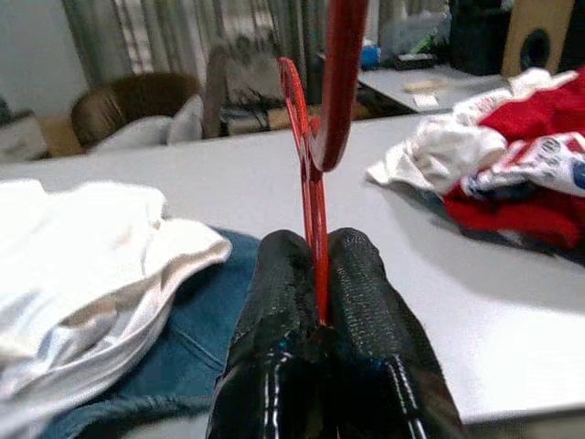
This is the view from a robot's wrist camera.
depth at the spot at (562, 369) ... 10.0 inches
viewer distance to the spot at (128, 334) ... 10.0 inches
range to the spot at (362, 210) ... 18.8 inches
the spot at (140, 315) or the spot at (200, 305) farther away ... the spot at (200, 305)
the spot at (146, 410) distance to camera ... 9.8 inches
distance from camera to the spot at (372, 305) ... 2.5 inches
